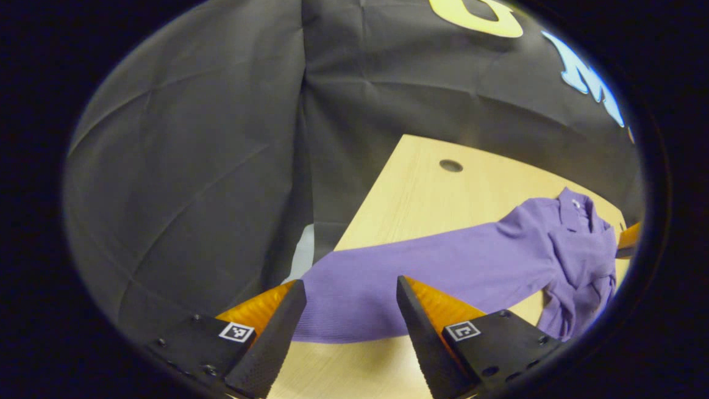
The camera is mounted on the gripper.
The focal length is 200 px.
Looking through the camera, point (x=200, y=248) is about 43.7 cm away.
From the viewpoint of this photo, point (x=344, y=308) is 17.7 cm away.
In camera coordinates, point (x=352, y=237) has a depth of 27.1 cm.
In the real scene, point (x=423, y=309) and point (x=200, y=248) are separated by 61.8 cm, point to point.
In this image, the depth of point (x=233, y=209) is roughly 54.4 cm.
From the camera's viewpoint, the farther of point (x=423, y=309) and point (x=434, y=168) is point (x=434, y=168).
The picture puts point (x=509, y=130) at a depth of 42.0 cm.
